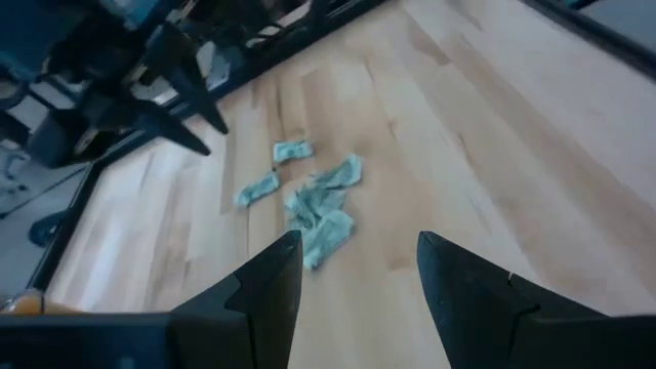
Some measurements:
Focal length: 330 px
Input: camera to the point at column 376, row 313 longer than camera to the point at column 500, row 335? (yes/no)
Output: yes
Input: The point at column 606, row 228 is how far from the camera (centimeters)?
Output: Roughly 20.2 cm.
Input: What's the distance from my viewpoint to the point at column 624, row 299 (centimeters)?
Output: Depth: 17.9 cm.
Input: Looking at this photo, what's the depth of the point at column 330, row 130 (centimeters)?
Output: Around 38.4 cm.
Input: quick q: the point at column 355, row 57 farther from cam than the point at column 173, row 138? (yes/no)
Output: yes
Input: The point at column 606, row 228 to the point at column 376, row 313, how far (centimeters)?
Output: They're about 15.5 cm apart.
